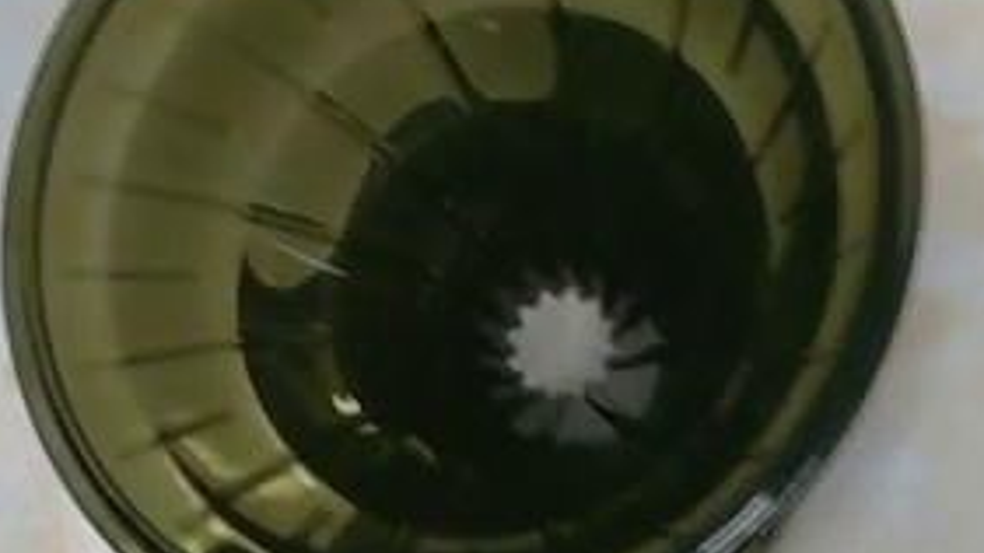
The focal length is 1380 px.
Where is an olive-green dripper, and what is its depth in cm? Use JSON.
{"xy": [456, 243], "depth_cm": 22.0}
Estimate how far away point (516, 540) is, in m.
0.18
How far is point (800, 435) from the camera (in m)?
0.14
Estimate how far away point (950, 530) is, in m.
0.21
